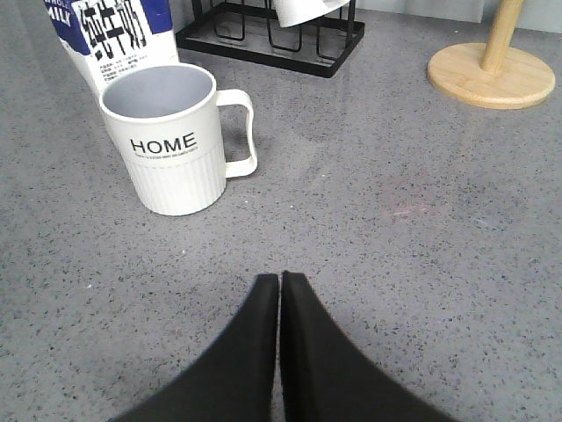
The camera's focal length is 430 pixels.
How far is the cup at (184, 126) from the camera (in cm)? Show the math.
Actual size ~ 11.5 cm
Edges: (156, 66), (218, 198)
Apparent size = sqrt((218 - 156)**2 + (198 - 66)**2) = 146 px
Distance = focal length * actual size / apparent size = 430 * 11.5 / 146 = 33.9 cm
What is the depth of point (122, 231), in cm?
34.6
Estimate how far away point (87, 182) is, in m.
0.388
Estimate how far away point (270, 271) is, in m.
0.315
